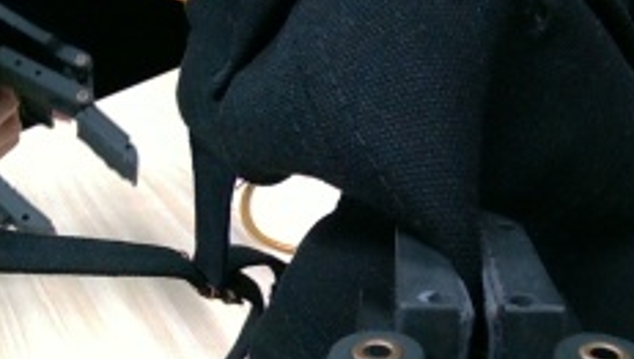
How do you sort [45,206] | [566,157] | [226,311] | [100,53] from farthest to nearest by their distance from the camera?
[100,53]
[45,206]
[226,311]
[566,157]

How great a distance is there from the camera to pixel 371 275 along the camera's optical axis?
0.106m

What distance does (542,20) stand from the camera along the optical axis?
0.305 ft

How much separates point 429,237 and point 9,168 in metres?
0.619

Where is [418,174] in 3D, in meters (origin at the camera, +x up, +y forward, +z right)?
(0.001, 0.086, 0.015)

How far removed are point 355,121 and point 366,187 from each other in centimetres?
1.0

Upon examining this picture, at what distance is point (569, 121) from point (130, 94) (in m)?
0.658

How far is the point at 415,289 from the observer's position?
77 mm

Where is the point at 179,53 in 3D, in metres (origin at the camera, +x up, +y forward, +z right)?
(0.273, 1.363, -0.291)

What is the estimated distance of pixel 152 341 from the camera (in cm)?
38.6

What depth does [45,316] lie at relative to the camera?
0.428 meters

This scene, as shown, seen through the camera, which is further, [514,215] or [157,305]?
[157,305]

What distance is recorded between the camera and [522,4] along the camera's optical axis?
91 millimetres

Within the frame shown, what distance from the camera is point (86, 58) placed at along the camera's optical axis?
0.333 meters

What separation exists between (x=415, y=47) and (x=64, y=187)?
0.539m

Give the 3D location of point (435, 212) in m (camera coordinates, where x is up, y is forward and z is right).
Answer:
(-0.005, 0.086, 0.017)

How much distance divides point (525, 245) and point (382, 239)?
0.026m

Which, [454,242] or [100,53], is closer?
[454,242]

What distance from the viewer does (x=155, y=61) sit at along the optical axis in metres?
1.346

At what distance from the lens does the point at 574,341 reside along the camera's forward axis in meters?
0.068

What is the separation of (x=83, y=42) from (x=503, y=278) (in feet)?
4.253

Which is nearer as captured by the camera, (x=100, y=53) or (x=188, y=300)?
(x=188, y=300)

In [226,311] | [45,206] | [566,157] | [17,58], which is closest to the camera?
[566,157]
